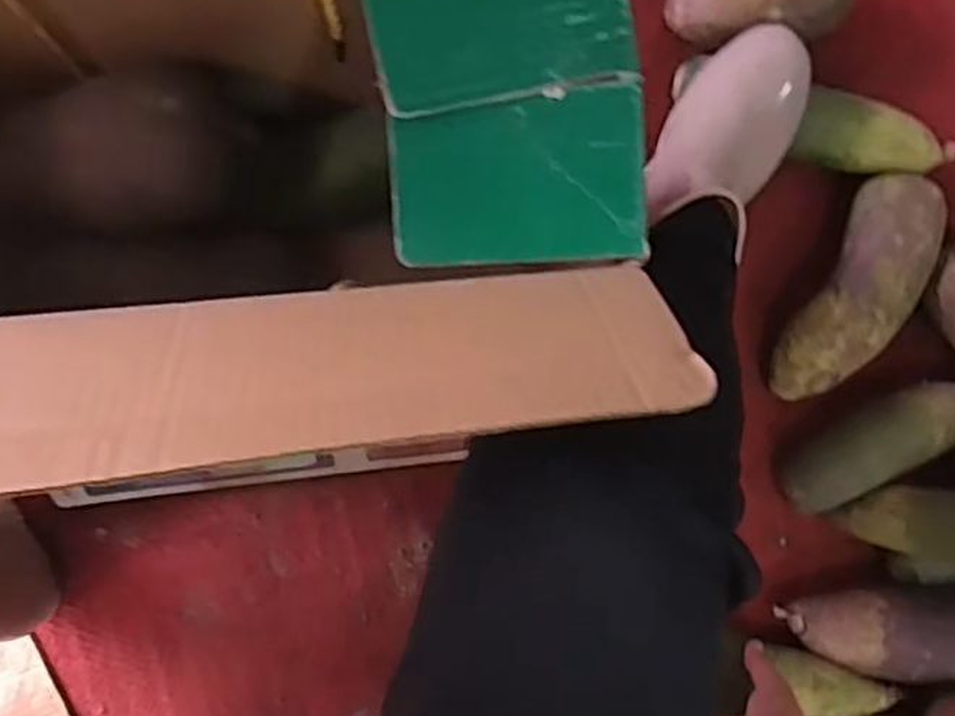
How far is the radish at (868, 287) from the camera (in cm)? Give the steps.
Edge pixels: (922, 176), (800, 400)
True span ~ 20.4 cm
Apparent span = sqrt((922 - 800)**2 + (400 - 176)**2) = 255 px
Focal length ~ 840 px
Depth = focal length * true span / apparent span = 840 * 20.4 / 255 = 67.2 cm
